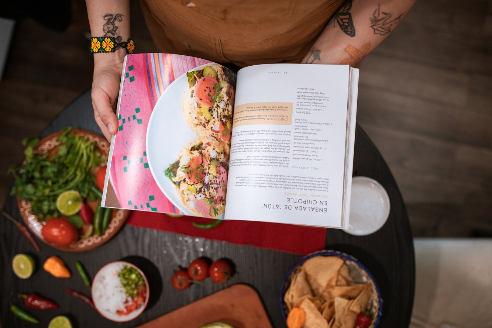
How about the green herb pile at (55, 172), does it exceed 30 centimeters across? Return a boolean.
False
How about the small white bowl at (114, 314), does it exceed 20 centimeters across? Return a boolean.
False
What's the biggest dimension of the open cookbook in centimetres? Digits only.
37.1
